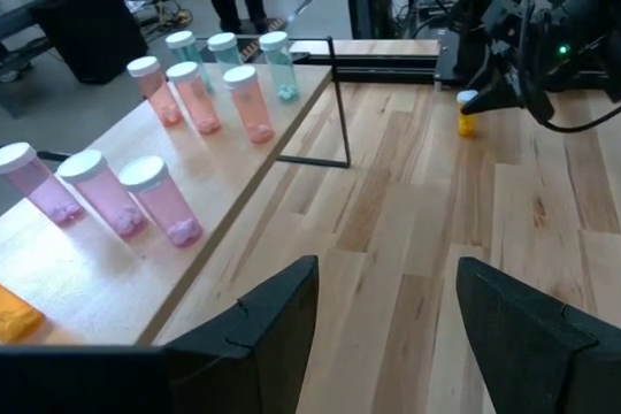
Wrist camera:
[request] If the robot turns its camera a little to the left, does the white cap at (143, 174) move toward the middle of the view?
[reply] yes
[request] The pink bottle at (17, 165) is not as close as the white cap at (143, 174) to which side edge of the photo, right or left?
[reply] right
